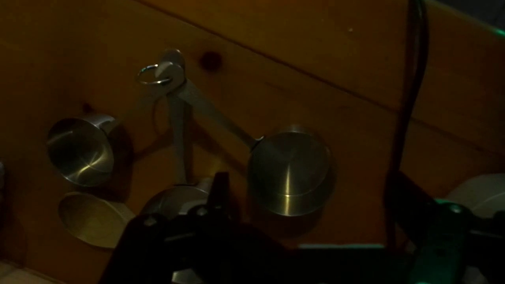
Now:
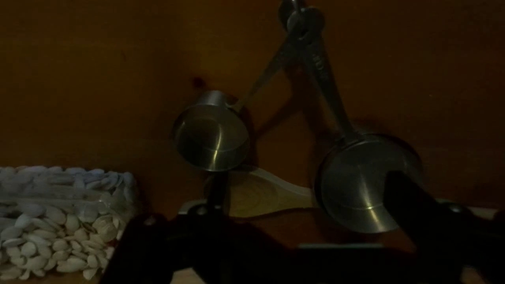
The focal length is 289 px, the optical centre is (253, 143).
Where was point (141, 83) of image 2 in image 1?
[39, 89]
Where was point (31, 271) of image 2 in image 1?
out of view
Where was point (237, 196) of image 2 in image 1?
[91, 221]
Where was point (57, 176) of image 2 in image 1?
out of view
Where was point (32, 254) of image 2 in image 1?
out of view
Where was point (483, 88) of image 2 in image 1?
[325, 204]
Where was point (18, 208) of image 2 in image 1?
out of view
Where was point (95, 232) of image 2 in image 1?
out of view
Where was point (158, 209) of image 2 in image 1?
[17, 207]
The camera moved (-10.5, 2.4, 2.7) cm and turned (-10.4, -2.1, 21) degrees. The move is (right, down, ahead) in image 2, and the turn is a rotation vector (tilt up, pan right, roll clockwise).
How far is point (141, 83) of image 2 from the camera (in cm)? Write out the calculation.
In image 1: (39, 89)
Lens distortion: small
Without the rotation = (39, 89) rotated by (10.4, 2.1, -21) degrees = (35, 116)
Disparity in x = 35 - 141 = -106 px
Pixels from centre = 35 - 253 = -218 px
Depth = (focal length * move right - pixels from centre * move ahead) / disparity = (289 * (-10.5) - (-218) * 2.7) / (-106) = (-3034.5 - (-588.6)) / (-106) = -2445.9 / (-106) = 23.1 cm
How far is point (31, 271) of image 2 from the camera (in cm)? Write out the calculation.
In image 1: out of view, so can't triangulate
Depth ≈ 27.8 cm
